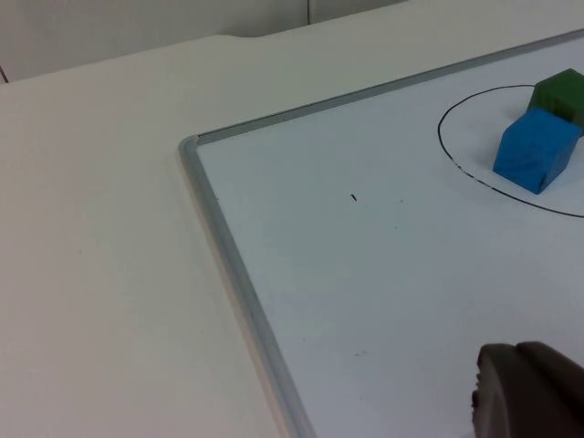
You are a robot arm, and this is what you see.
Q1. What's the actual width across the blue cube at column 536, row 148?
Options: 65 mm | 113 mm
A1. 65 mm

